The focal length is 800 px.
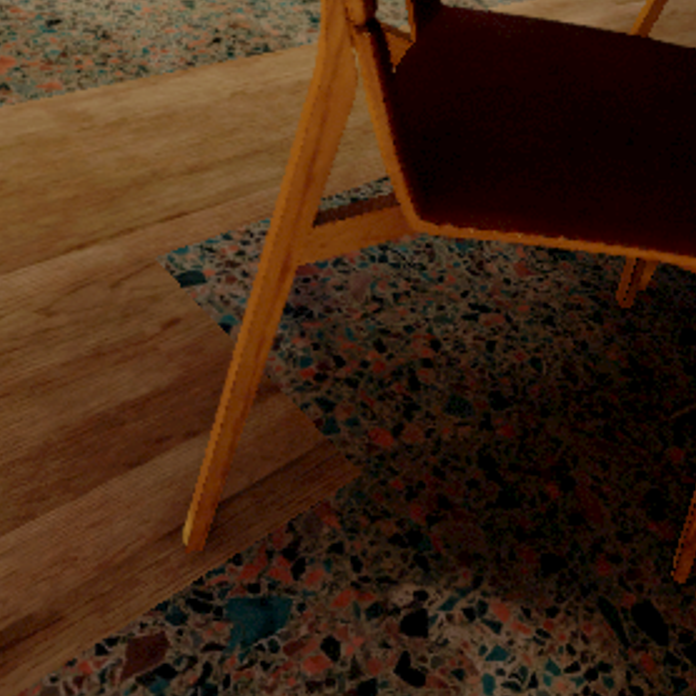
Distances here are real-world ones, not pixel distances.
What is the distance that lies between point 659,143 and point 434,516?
52 centimetres

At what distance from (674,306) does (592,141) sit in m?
0.65

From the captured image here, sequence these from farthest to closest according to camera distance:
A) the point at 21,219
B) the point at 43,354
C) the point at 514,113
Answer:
the point at 21,219 → the point at 43,354 → the point at 514,113

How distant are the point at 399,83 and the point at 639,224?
32 centimetres

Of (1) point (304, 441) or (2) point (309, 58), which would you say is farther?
(2) point (309, 58)

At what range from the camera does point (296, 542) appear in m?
0.96

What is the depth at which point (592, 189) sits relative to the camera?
696 mm

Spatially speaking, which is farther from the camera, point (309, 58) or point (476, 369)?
point (309, 58)

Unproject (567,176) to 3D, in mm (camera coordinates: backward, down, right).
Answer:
(-711, -159, 205)

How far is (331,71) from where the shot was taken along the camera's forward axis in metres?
0.59

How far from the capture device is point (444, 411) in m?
1.11

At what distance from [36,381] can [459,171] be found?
0.66m

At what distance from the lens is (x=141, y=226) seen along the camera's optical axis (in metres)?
1.34

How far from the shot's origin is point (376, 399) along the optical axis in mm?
1119

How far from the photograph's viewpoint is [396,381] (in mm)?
1145

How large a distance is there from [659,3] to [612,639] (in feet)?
3.98

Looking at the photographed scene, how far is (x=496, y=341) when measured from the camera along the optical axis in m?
1.22

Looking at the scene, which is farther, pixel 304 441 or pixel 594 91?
pixel 304 441

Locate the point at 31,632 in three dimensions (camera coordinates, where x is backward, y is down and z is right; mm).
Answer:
(-877, 279, -301)

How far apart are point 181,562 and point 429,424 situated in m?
0.35

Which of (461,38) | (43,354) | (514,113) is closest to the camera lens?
(514,113)

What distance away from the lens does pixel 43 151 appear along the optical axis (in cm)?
146

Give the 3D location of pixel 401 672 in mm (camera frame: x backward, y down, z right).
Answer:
(-858, 338, 64)
